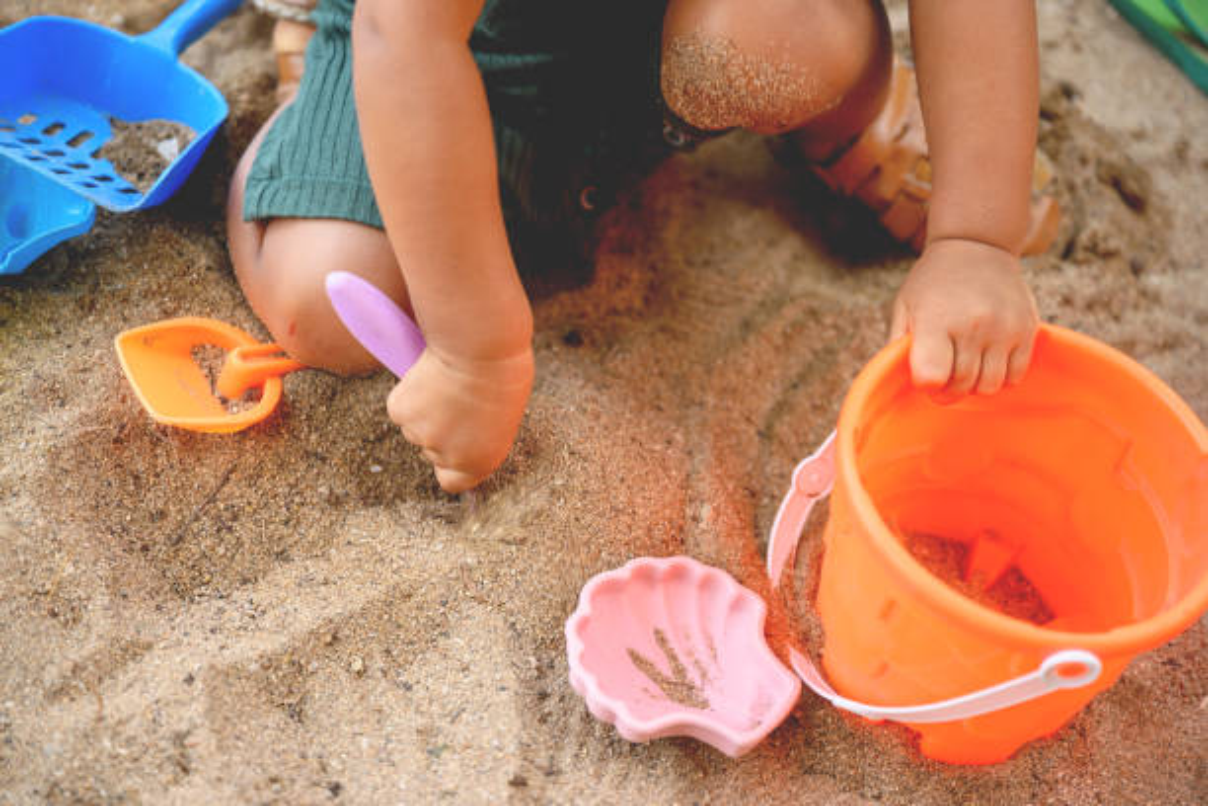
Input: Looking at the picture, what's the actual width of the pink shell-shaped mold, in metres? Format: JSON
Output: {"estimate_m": 0.100}
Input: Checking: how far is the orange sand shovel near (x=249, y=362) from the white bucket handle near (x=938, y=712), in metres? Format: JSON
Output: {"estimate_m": 0.343}
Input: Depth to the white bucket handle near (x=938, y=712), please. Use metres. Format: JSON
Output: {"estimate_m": 0.530}
